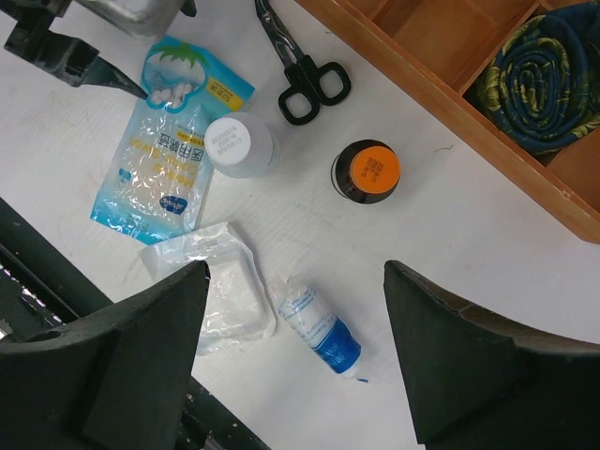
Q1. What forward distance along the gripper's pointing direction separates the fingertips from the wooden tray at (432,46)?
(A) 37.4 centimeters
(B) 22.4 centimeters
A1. (B)

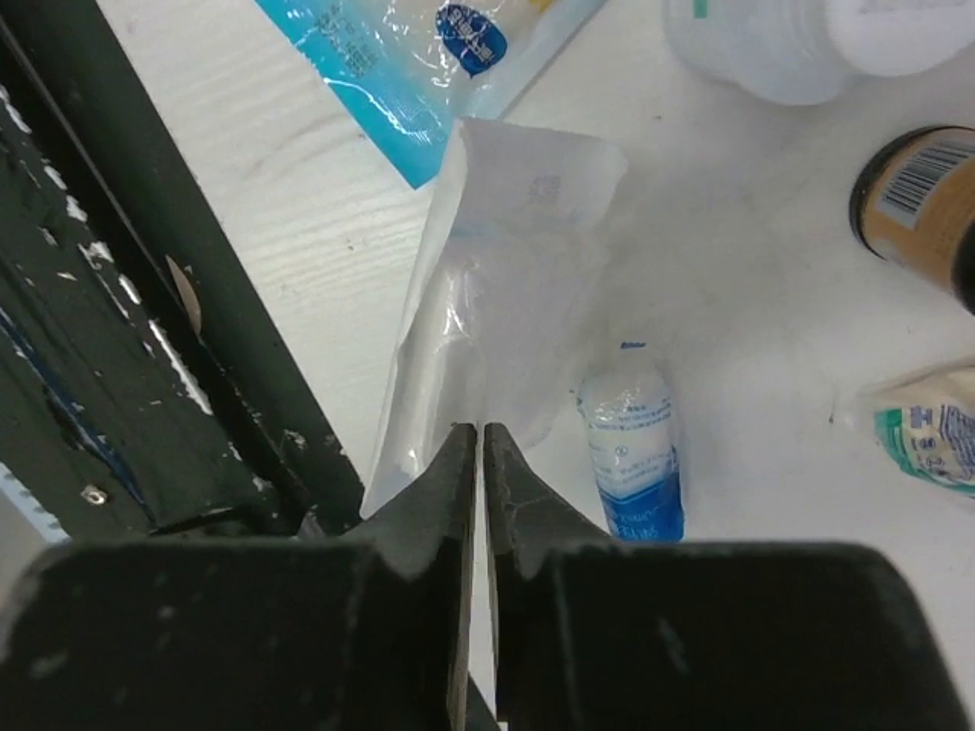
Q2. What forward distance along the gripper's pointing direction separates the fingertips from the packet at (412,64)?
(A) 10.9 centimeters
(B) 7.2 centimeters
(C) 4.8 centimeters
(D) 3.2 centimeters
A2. (A)

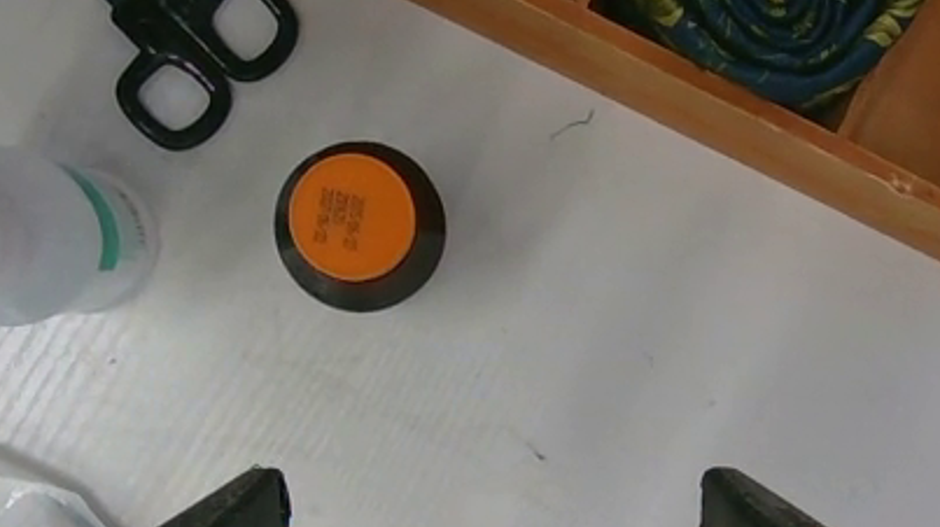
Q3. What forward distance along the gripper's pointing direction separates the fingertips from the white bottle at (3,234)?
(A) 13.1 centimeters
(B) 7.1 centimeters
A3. (B)

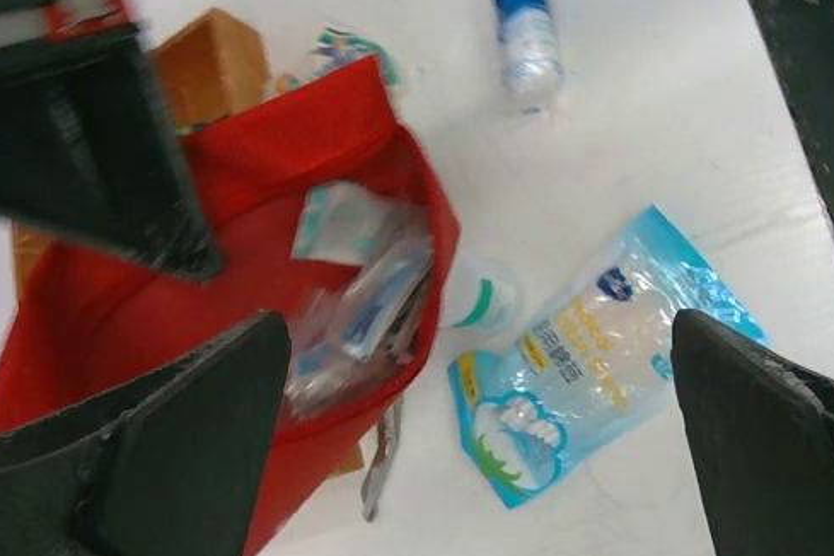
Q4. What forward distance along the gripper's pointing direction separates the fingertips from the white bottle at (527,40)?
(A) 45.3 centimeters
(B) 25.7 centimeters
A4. (B)

